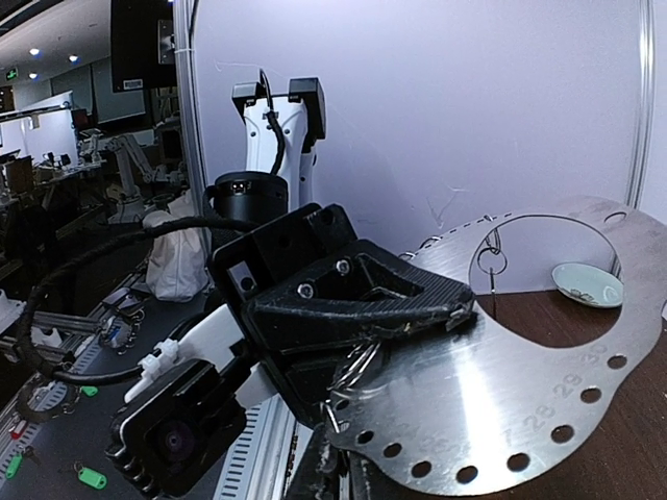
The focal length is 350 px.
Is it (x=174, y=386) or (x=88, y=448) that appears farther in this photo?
(x=88, y=448)

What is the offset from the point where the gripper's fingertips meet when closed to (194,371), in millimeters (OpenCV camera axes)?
(-54, -9, 24)

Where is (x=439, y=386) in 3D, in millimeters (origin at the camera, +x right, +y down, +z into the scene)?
(24, 33, 76)

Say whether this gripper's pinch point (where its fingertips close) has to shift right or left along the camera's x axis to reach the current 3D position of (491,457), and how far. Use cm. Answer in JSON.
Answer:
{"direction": "right", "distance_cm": 2.5}

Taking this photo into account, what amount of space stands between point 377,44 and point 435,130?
20.3 cm

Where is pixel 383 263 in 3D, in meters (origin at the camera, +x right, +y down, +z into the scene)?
(0.018, 0.006, 0.140)

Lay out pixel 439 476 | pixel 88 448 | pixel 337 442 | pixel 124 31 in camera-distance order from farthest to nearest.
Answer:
pixel 124 31 → pixel 88 448 → pixel 337 442 → pixel 439 476

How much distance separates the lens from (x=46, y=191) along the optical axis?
8.620 ft

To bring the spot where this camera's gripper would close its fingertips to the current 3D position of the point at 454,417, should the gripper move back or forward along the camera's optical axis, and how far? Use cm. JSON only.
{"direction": "back", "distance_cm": 2.7}

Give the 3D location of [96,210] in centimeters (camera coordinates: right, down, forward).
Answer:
(-283.1, -42.2, 347.1)

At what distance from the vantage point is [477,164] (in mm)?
678

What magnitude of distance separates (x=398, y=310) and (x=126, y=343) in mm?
669

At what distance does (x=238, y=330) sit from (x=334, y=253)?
0.058 m

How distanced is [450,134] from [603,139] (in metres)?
0.385

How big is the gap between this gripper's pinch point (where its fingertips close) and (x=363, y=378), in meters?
0.019

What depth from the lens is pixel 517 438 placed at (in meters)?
0.052

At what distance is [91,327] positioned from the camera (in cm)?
61.6

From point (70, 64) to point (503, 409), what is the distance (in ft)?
19.502

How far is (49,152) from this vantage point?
288.9 cm

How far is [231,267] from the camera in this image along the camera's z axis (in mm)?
153

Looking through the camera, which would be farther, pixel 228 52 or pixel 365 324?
pixel 228 52

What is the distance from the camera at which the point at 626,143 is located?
619 millimetres

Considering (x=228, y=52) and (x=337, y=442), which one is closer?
(x=337, y=442)

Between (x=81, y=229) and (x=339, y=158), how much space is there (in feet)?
12.998

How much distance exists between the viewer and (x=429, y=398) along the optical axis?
0.074 metres

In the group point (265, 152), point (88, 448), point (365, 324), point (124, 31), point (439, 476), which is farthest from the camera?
point (124, 31)

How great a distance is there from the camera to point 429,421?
6.7 centimetres
